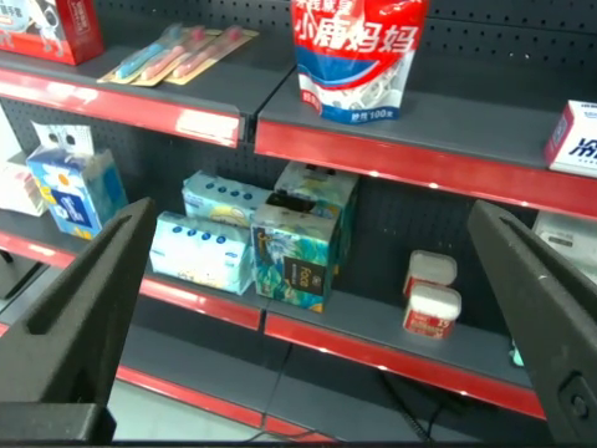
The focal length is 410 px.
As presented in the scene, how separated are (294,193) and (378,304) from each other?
28.3cm

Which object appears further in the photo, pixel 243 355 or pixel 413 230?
pixel 243 355

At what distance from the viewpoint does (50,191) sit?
850mm

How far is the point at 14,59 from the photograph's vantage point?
23.67 inches

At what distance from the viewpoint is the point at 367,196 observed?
2.856 feet

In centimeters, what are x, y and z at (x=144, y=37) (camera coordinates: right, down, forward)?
(-26.5, -32.1, 69.2)

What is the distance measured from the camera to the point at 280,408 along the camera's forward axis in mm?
1095

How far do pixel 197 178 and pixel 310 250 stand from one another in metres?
0.324

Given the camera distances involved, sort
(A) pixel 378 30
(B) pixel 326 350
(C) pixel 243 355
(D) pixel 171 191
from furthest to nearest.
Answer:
(C) pixel 243 355
(D) pixel 171 191
(B) pixel 326 350
(A) pixel 378 30

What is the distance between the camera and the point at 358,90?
0.460 m

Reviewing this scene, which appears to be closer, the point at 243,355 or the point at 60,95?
the point at 60,95

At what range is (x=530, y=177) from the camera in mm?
436

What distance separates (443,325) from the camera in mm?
736

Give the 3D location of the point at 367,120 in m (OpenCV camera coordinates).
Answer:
(0.081, -0.123, 0.488)

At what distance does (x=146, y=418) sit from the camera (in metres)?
1.249

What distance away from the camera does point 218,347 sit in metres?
1.254

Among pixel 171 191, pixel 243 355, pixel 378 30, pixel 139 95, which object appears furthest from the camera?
pixel 243 355

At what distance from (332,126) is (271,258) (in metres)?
0.336

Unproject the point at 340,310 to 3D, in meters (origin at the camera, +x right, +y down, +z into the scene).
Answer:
(0.082, 0.173, 0.809)

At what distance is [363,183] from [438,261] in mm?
221

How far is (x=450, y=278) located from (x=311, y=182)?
313mm

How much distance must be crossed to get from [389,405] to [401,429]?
6.7 centimetres
